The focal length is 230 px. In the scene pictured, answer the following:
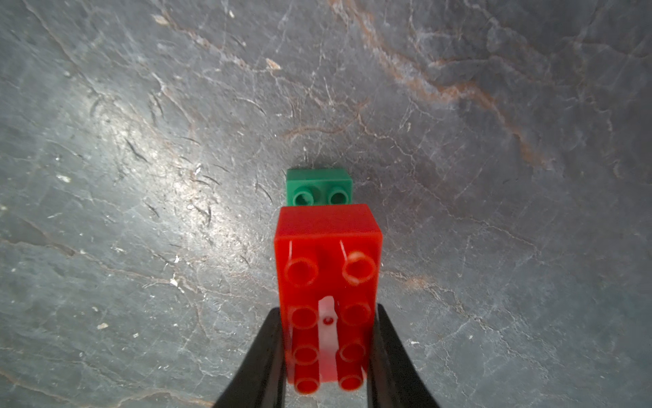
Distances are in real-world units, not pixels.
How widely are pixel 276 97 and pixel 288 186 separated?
0.134 ft

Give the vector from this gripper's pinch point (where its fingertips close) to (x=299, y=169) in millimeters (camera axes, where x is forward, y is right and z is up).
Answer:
(28, -13, 65)

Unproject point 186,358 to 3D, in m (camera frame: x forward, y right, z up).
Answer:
(0.158, -0.094, -0.104)

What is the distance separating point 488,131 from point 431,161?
35 millimetres

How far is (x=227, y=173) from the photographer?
0.12m

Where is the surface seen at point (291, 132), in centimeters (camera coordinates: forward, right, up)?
(11.6, -1.5, 3.1)

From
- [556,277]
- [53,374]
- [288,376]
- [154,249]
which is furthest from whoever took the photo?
[556,277]

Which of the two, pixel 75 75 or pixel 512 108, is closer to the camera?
pixel 75 75

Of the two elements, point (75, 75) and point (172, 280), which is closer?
point (75, 75)

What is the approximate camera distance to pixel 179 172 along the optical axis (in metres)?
0.12

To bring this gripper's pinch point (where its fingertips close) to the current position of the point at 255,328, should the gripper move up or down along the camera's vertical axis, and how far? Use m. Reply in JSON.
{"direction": "down", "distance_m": 0.033}

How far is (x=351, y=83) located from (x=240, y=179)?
0.07 meters

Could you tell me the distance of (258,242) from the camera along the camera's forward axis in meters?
0.14

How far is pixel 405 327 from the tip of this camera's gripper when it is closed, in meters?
0.11

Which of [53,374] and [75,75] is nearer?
[75,75]

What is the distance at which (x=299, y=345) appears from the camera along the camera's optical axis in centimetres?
7.8

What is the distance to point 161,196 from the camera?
0.392 ft

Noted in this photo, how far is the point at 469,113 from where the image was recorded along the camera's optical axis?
12.4cm

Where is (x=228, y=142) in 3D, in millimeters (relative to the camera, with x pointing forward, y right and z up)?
(115, -47, 26)

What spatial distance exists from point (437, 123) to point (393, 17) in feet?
0.17

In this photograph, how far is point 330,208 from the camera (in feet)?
0.27

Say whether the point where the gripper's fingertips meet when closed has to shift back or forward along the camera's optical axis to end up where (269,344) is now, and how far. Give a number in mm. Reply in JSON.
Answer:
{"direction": "back", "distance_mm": 22}

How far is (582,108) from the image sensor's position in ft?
0.43

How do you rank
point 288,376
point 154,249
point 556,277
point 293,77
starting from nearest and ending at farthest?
point 288,376
point 293,77
point 154,249
point 556,277

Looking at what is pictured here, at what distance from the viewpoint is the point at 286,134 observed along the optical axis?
11.7 cm

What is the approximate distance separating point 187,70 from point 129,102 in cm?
3.0

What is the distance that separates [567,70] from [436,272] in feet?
0.42
